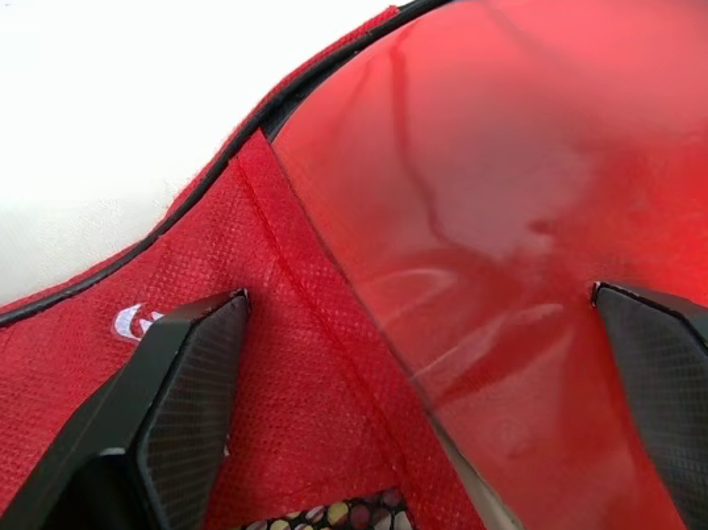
Tell me the distance from the viewpoint to the spot at (x=537, y=509). In centimetres, please.
8.9 cm.

Camera-to-spot at (x=404, y=388) range? In centimetres, please.
9.4 cm.

Find the red case and give the pixel. Don't guess: give "absent" if it isn't shown.
(x=323, y=342)

